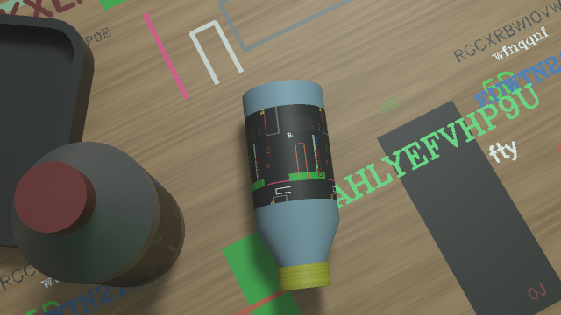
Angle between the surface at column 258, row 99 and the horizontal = 38 degrees
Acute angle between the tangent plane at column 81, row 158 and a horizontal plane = 53 degrees
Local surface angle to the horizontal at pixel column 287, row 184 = 9 degrees
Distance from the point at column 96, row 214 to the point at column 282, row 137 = 12.2 centimetres
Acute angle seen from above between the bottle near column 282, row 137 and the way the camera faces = 5 degrees
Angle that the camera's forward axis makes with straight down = 13 degrees
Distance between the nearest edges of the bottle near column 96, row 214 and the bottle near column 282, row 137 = 4.5 centimetres
